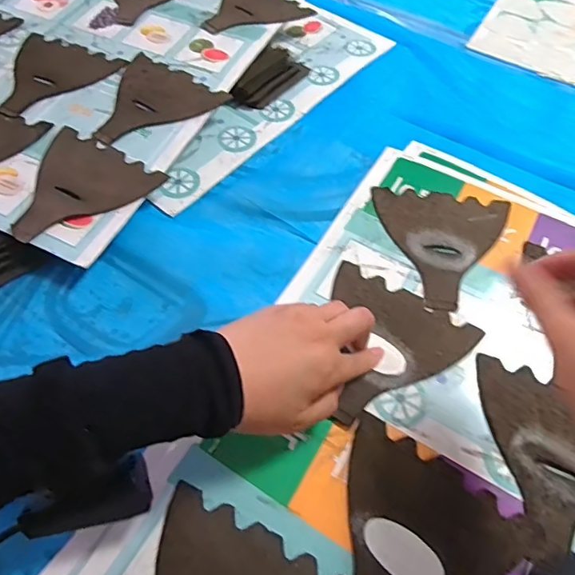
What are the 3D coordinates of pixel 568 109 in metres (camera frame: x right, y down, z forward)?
(0.315, -0.201, 0.573)

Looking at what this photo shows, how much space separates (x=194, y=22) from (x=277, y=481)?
513 mm

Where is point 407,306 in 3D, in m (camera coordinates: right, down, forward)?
(0.099, 0.014, 0.428)

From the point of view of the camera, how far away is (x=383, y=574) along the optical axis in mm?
322

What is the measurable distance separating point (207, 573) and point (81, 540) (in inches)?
3.21

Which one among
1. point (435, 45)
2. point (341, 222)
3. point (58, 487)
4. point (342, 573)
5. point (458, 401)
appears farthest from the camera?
point (435, 45)

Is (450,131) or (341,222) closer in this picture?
(341,222)

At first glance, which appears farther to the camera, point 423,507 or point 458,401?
point 458,401

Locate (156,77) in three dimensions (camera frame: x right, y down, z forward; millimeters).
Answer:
(-142, -227, 530)

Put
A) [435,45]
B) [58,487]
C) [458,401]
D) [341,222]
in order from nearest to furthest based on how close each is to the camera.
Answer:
[58,487] < [458,401] < [341,222] < [435,45]

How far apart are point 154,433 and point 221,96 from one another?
37.0 centimetres

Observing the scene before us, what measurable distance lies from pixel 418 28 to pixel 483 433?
519mm

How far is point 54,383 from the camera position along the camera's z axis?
276 millimetres

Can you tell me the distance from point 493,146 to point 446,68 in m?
0.124

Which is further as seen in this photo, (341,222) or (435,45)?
(435,45)

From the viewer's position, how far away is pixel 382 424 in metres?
0.374

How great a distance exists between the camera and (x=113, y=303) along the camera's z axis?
0.420 m

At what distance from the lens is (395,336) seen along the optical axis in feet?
1.352

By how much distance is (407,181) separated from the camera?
1.649 feet

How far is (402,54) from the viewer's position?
1.992 ft

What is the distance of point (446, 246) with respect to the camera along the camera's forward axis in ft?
1.502

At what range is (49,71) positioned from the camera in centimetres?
52.4

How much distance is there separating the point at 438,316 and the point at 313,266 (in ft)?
0.365
